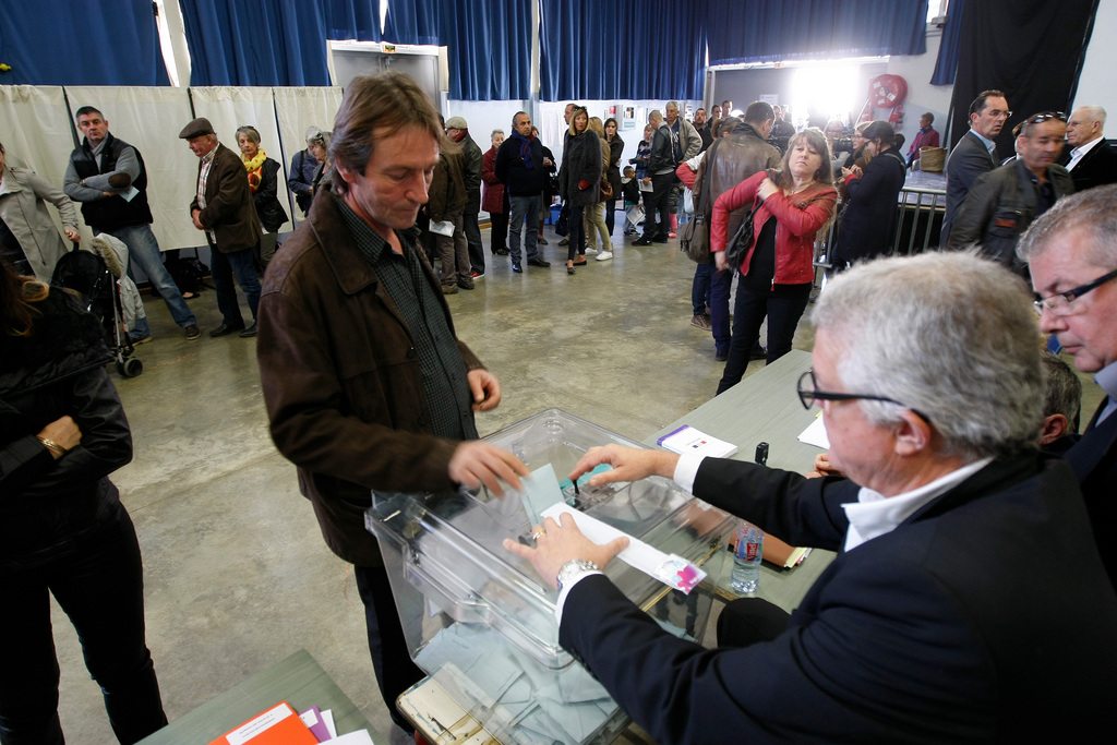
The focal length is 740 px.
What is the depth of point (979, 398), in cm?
81.9
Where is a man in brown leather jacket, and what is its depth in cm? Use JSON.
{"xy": [373, 350], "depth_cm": 128.3}
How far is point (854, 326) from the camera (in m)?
0.87
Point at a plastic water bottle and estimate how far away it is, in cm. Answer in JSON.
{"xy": [747, 559], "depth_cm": 143.3}
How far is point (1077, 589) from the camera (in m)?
0.81
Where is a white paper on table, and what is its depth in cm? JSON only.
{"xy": [635, 551], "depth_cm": 109.0}
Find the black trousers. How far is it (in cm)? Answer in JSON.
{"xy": [386, 639], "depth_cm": 151.8}
